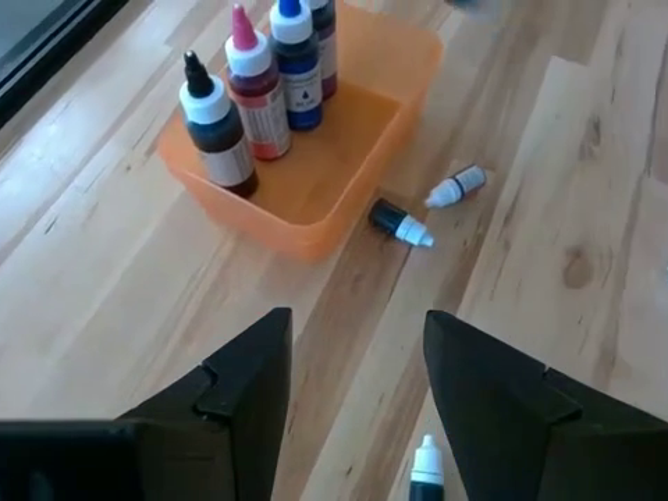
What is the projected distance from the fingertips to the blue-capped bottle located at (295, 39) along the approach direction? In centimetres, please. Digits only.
23.1
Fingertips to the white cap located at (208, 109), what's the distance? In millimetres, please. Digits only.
201
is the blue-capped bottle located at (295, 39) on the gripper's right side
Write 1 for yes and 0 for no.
0
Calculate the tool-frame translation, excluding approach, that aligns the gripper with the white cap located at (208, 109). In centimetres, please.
left 7.9 / up 4.6
